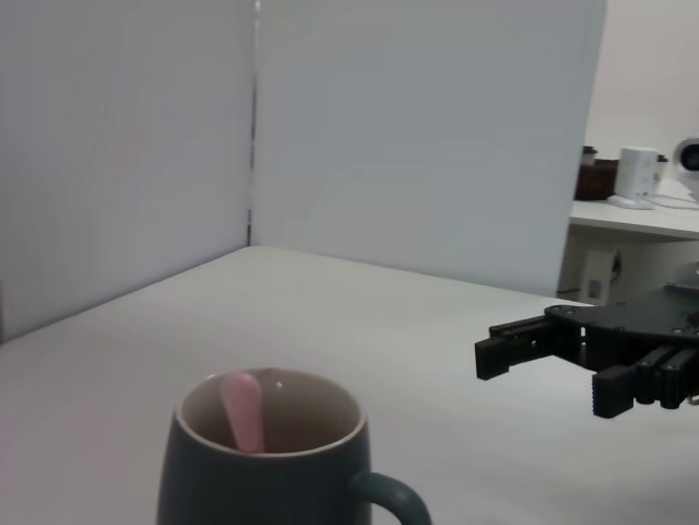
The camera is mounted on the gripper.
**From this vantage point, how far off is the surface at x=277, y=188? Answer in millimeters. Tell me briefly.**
859mm.

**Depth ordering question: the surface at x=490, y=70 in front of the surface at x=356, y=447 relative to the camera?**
Nope.

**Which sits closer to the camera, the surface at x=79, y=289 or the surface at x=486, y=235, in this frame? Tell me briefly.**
The surface at x=79, y=289 is closest.

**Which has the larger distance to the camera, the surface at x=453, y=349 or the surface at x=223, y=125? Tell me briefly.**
The surface at x=223, y=125 is more distant.

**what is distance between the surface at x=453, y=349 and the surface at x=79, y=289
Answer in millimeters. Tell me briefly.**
Around 344mm, point to point.

